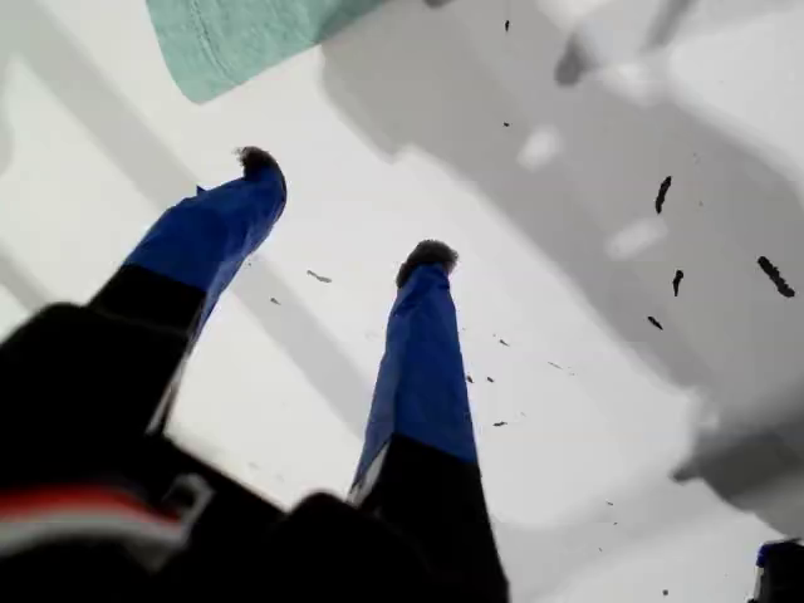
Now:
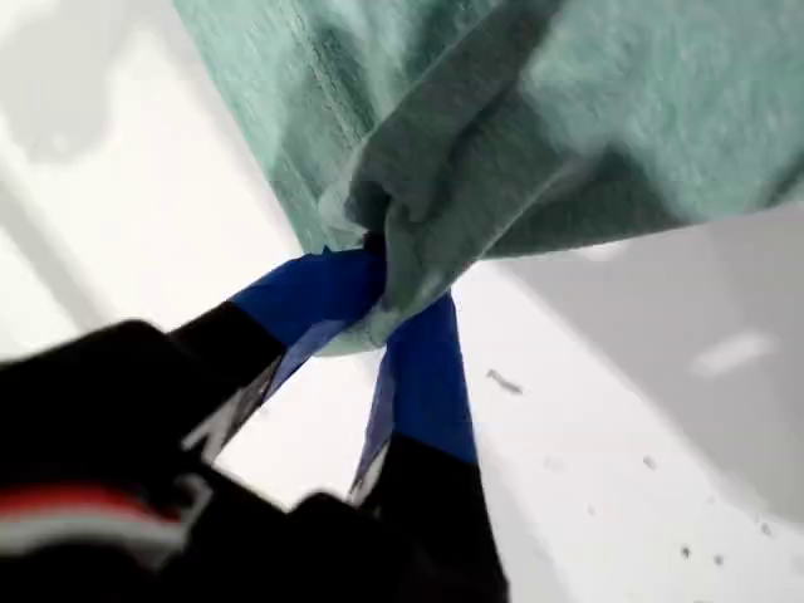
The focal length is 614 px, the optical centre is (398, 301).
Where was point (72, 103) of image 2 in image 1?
out of view
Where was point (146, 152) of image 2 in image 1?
[36, 160]
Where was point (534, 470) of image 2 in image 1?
[361, 339]
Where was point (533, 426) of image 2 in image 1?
[342, 300]
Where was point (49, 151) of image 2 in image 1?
out of view
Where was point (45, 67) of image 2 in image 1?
out of view
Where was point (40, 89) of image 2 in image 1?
out of view
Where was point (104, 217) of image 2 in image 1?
[27, 224]
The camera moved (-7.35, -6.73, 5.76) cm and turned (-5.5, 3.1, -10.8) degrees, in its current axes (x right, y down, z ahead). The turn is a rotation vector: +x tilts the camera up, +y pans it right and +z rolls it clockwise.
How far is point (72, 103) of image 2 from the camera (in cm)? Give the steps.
In image 1: out of view, so can't triangulate
Depth ≈ 19.1 cm
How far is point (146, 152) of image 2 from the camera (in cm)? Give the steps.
In image 1: (36, 160)
Lens distortion: small
With the camera's turn undone = (36, 160) rotated by (5.5, -3.1, 10.8) degrees = (18, 17)
Disparity in y = 17 - 152 = -135 px
Pixels from centre = 17 - 301 = -284 px
Depth = (focal length × move down - pixels from centre × move ahead) / disparity = (614 × (-6.73) - (-284) × 5.76) / (-135) = (-4132.22 - (-1635.84)) / (-135) = -2496.38 / (-135) = 18.5 cm
